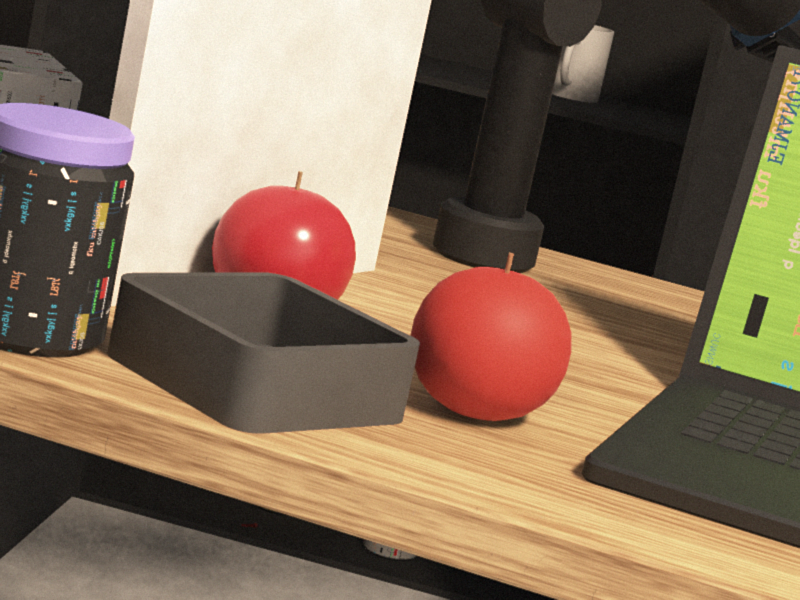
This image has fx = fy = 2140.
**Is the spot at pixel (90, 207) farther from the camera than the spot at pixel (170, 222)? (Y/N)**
N

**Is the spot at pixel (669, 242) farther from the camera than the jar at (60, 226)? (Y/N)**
Y

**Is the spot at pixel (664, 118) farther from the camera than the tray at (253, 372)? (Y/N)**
Y

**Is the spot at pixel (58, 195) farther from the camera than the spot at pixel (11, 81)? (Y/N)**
N

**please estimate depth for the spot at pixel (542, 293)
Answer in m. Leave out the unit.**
1.069

